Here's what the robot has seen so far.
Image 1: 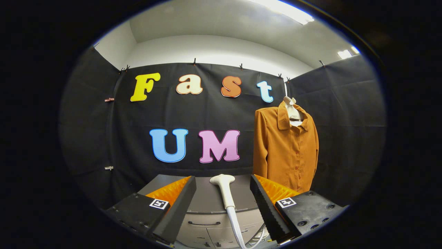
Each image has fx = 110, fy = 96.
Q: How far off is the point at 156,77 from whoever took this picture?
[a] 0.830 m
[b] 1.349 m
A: [a]
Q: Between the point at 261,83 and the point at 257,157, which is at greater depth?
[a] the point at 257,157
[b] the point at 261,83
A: [b]
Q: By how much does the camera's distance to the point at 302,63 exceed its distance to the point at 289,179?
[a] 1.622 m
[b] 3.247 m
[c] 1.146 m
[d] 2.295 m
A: [c]
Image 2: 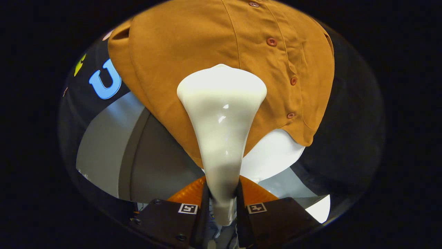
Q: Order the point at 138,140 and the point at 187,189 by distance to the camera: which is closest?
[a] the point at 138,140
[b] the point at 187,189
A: [b]
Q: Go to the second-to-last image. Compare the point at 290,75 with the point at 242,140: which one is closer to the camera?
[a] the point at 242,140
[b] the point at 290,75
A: [a]
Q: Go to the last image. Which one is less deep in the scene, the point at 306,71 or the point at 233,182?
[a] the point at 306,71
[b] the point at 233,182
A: [b]
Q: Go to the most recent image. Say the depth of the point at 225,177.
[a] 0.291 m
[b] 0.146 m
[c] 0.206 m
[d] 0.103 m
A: [d]
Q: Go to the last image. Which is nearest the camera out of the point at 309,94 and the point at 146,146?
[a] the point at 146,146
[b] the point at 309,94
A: [a]
